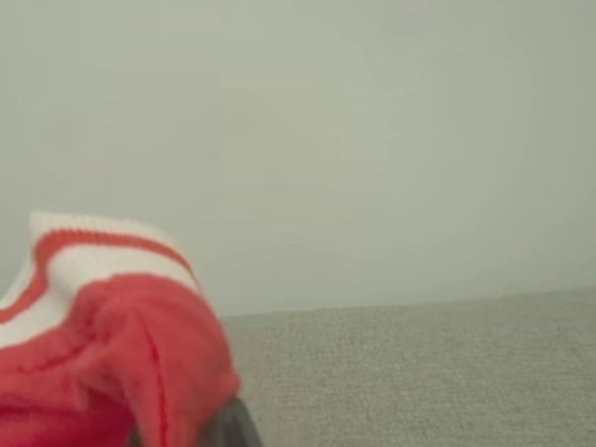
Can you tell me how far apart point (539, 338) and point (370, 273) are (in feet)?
0.668

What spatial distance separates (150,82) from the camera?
1.645ft

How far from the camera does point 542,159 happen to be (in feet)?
1.712

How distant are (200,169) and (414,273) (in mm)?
171

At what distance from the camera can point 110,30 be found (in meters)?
0.490

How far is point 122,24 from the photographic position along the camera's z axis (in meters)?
0.490

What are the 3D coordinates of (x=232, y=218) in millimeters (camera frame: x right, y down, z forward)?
(-46, -3, 530)

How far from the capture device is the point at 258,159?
51.9cm

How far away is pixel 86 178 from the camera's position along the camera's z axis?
51.9 centimetres

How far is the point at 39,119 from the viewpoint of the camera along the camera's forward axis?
50.6 centimetres

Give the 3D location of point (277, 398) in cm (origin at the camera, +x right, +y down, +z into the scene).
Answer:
(-0.8, 7.5, 30.8)

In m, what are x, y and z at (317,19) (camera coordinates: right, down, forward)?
(0.010, -0.122, 0.493)

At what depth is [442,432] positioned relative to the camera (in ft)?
0.913

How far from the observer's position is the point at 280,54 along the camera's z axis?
19.60 inches
